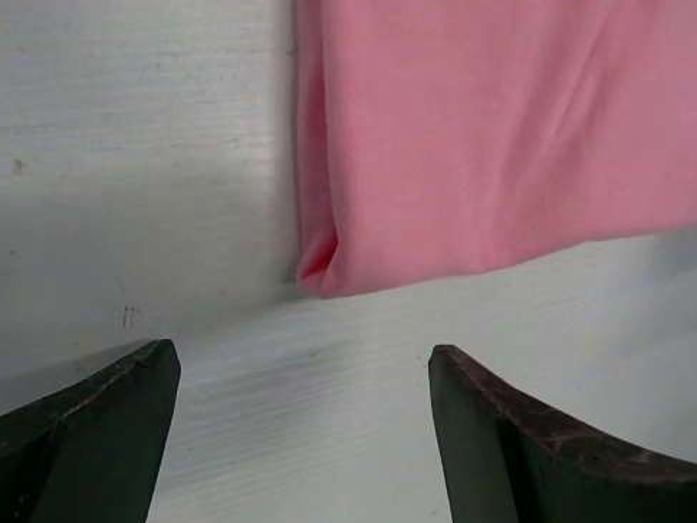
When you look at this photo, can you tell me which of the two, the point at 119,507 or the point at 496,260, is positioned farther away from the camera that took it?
the point at 496,260
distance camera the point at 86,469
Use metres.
approximately 0.092 m
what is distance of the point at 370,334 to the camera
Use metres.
approximately 0.188 m
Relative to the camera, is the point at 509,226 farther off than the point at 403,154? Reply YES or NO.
YES
